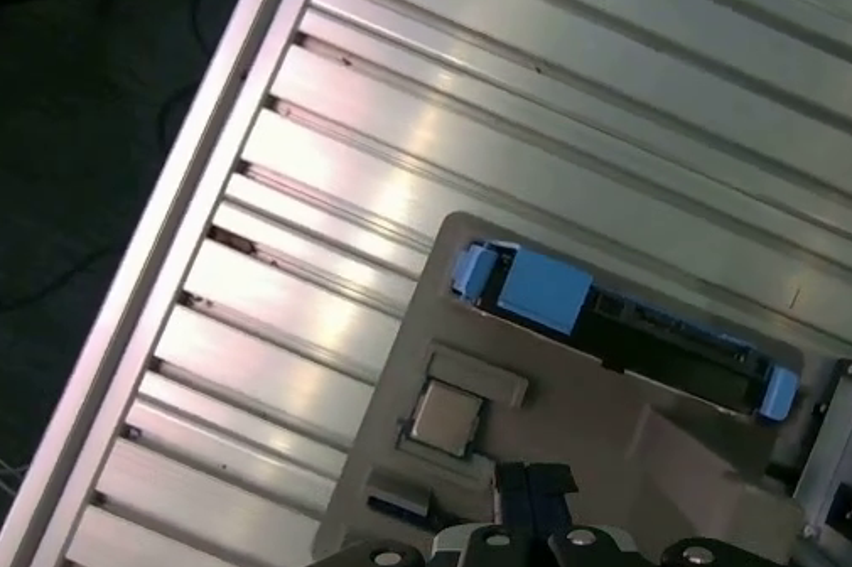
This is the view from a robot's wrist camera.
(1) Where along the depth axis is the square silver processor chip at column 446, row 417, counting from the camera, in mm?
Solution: 356 mm
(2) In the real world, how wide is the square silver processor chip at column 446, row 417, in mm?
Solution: 33 mm
